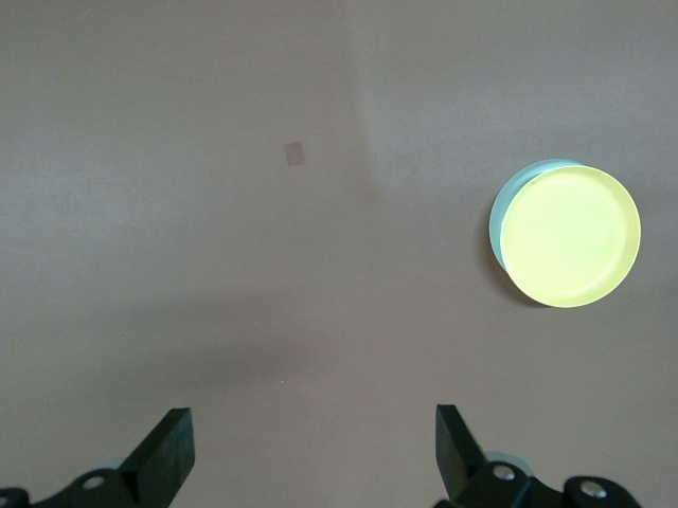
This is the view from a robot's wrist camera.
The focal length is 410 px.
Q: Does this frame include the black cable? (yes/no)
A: No
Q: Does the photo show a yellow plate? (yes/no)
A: Yes
